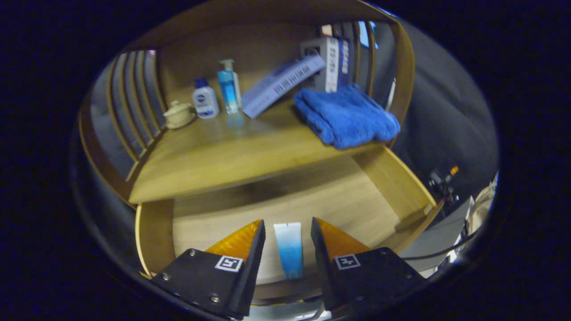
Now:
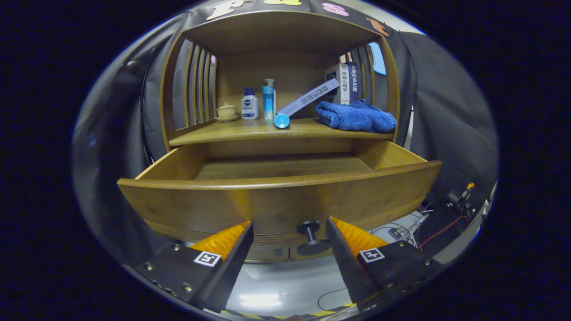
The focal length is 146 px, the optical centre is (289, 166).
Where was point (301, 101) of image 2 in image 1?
[274, 91]
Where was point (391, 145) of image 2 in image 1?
[388, 153]
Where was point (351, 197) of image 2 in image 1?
hidden
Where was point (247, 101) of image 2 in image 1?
[200, 97]
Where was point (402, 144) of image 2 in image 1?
hidden
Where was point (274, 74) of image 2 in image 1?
[231, 52]
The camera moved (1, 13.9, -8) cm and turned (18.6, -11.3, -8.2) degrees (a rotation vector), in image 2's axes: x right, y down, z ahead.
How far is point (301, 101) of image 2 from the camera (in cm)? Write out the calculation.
In image 1: (274, 91)
Lens distortion: too large to triangulate
Depth ≈ 41.0 cm
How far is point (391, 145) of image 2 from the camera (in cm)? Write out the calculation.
In image 1: (388, 153)
Lens distortion: too large to triangulate
Depth ≈ 27.3 cm
